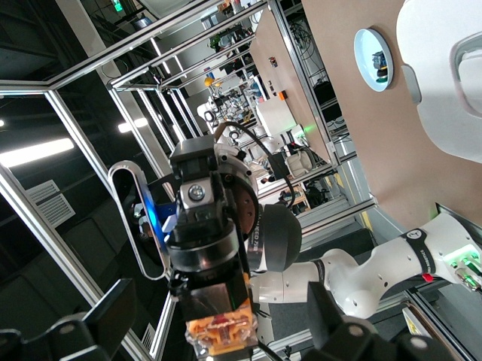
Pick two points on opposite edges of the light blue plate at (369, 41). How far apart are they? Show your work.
True size ≈ 17.8 cm
Edge pixels: (364, 29), (384, 90)
Apparent size = √((384 − 364)² + (90 − 29)²) = 64 px
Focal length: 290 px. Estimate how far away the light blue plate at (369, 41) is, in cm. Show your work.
Distance from the camera = focal length × true size ÷ apparent size = 290 × 17.8 ÷ 64 = 80.7 cm
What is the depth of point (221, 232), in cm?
21.8
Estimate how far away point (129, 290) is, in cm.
14.1
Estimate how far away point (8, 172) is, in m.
0.873
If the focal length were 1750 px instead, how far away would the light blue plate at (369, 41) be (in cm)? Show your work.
Distance from the camera = focal length × true size ÷ apparent size = 1750 × 17.8 ÷ 64 = 486.7 cm
